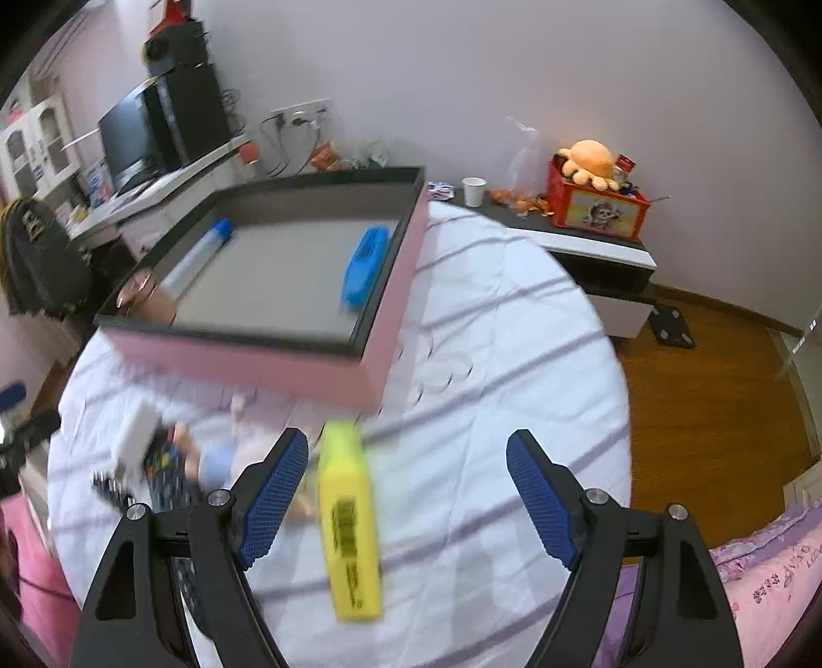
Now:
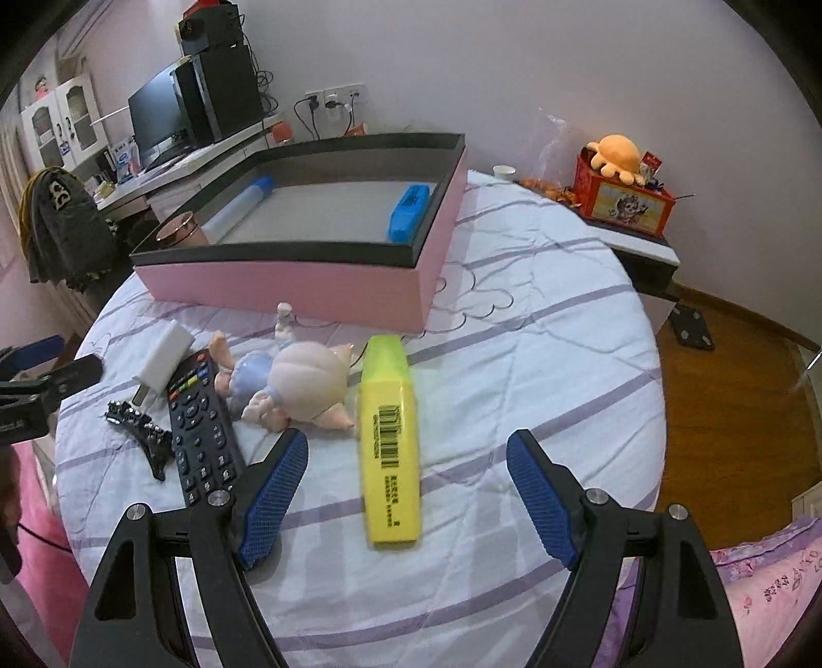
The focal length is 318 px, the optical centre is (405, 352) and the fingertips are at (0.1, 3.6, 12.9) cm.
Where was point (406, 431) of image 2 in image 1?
[363, 522]
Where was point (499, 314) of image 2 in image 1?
[457, 384]
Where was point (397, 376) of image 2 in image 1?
[352, 468]
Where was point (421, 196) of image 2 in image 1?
[378, 243]
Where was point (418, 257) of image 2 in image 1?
[365, 343]
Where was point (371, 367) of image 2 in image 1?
[327, 458]
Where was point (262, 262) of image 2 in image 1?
[215, 347]
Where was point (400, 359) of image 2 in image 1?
[354, 449]
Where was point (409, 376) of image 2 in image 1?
[364, 463]
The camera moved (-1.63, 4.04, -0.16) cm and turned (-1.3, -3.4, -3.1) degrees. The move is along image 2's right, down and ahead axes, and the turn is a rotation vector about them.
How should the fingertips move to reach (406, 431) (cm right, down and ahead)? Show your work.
Same point in image 1: (363, 522)
Lens distortion: too large to triangulate
Depth ≈ 13.4 cm
Right of the camera = (x − centre x) × depth ÷ focal length = (406 − 405) × 13.4 ÷ 318 = 0.0 cm
Down from the camera = (y − centre y) × depth ÷ focal length = (431 − 352) × 13.4 ÷ 318 = 3.3 cm
Offset = (right, down, depth) − fingertips = (0.0, 3.3, 13.4) − (0.1, 3.6, 12.9) = (-0.1, -0.3, 0.5) cm
Is that point where the fingertips would close? maybe
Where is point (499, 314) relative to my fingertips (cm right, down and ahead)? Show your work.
Same point in image 1: (457, 384)
Lens distortion: small
Without the rotation = (457, 384) rotated by (1.3, 3.4, 3.1) degrees = (475, 380)
Shift in y = 380 − 314 = 66 px
Pixels from centre = 380 − 352 = 28 px
Depth = (focal length × move down − pixels from centre × move ahead) ÷ shift = (318 × 4.04 − 28 × (-0.16)) ÷ 66 = (1284.72 − (-4.48)) ÷ 66 = 1289.2 ÷ 66 = 19.5 cm
Right of the camera ≈ 5.9 cm
Down from the camera ≈ -2.4 cm
Offset = (right, down, depth) − fingertips = (5.9, -2.4, 19.5) − (0.1, 3.6, 12.9) = (5.8, -6.0, 6.6) cm
Is that point where the fingertips would close? no
